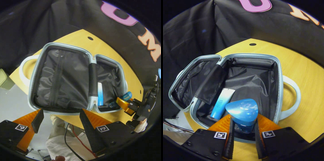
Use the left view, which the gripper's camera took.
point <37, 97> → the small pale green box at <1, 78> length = 29.1 inches
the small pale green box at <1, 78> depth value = 16.8 inches
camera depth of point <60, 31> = 25.5 inches
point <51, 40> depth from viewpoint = 31.4 inches
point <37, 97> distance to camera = 8.8 inches
